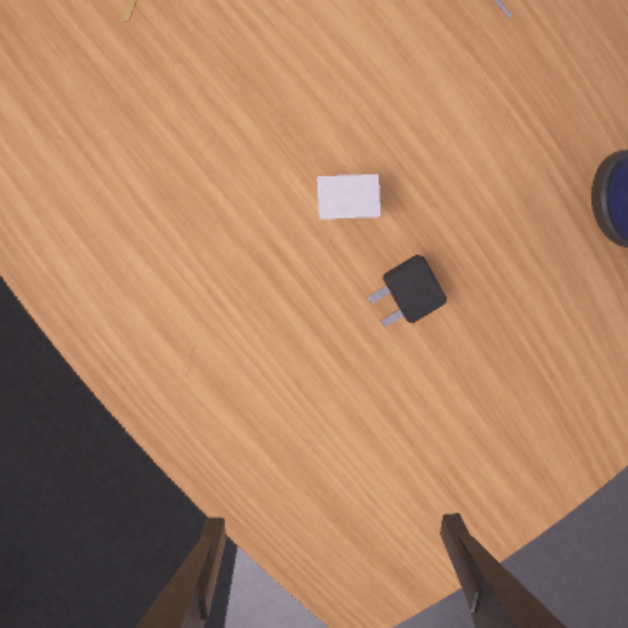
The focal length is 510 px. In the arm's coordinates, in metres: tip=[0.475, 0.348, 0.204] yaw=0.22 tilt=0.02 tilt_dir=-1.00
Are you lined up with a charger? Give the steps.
Charger: at (410, 290)
Going straight down, the gripper lands at: (311, 322)
Error right in the image ≈ 0.076 m
Error up in the image ≈ 0.030 m
Image right, in the arm's axes = (cos(yaw), sin(yaw)) = (cos(0.22), sin(0.22)) = (0.976, 0.218)
Image up, in the arm's axes = (-sin(yaw), cos(yaw)) = (-0.218, 0.976)
Move = error right × image right + error up × image up = 0.076 × (0.976, 0.218) + 0.030 × (-0.218, 0.976) = (0.068, 0.046) m
New position = tip + move = (0.475, 0.348) + (0.068, 0.046) = (0.543, 0.394) m
Distance to move = √(0.068² + 0.046²) = 0.082 m
Lined up (within 0.02 m)? 0.082 ≥ 0.02, so no
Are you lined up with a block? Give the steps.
Block: at (348, 196)
Going straight down, the gripper lands at: (311, 322)
Error right in the image ≈ 0.027 m
Error up in the image ≈ 0.101 m
Image right, in the arm's axes = (cos(yaw), sin(yaw)) = (cos(0.22), sin(0.22)) = (0.976, 0.218)
Image up, in the arm's axes = (-sin(yaw), cos(yaw)) = (-0.218, 0.976)
Move = error right × image right + error up × image up = 0.027 × (0.976, 0.218) + 0.101 × (-0.218, 0.976) = (0.004, 0.104) m
New position = tip + move = (0.475, 0.348) + (0.004, 0.104) = (0.479, 0.452) m
Distance to move = √(0.004² + 0.104²) = 0.104 m
Lined up (within 0.02 m)? 0.104 ≥ 0.02, so no
